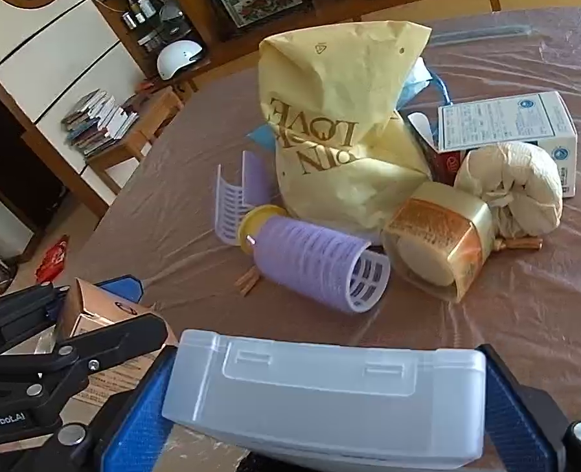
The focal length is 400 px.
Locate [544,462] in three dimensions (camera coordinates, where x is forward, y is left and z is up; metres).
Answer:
(0.060, -0.051, -0.047)

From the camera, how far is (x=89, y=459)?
7.1cm

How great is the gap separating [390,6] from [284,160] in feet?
4.933

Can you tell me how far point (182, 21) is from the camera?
193.5 cm

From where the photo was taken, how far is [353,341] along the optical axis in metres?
0.201

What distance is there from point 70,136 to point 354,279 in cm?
196.9

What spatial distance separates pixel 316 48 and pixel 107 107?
6.005ft

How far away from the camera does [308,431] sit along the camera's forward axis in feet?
0.292

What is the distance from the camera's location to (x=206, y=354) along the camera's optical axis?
10.8 cm

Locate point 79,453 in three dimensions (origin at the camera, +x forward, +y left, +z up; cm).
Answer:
(6.9, 4.8, -4.7)

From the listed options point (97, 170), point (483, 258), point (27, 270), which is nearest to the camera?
point (483, 258)

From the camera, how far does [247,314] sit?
0.247m

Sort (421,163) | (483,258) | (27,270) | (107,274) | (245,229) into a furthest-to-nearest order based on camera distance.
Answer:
(27,270)
(107,274)
(245,229)
(421,163)
(483,258)

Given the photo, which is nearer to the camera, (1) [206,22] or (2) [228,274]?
(2) [228,274]

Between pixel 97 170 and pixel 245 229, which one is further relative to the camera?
pixel 97 170

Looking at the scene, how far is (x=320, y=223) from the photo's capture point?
0.720 ft

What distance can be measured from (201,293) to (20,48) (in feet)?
6.702

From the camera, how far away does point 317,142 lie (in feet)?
0.664

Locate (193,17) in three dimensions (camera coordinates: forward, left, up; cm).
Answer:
(188.3, 54.5, 117.6)

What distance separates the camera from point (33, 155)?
254.1 cm

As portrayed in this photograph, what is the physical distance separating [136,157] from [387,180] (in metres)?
1.759

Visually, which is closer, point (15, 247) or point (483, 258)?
point (483, 258)

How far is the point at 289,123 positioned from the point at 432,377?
0.495 feet
